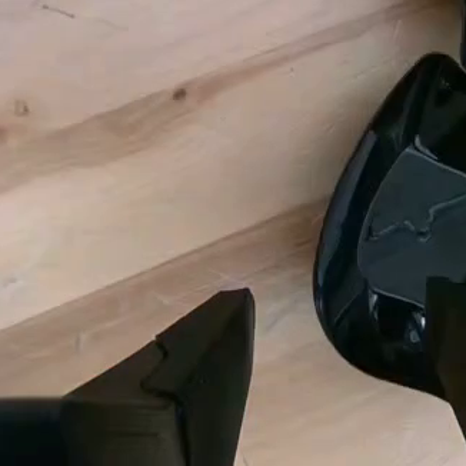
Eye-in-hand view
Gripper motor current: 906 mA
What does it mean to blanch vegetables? Boil briefly, then cool in ice water
For this image, determine the depth of the glossy black wavy-edged mini plate at <446, 223>. Report lengths in mm. Around 143 mm.
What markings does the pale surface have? It has wood grain with a few darker streaks and small dark knots.
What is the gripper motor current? The gripper motor current is 906 mA.
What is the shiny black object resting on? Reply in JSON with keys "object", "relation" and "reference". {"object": "shiny black object", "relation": "on", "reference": "wooden surface"}
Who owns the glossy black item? I can't tell who owns it from the photo.
sideways offset the glossy black wavy-edged mini plate at <446, 223> vs gripper
Report lengths in mm. 37 mm right.
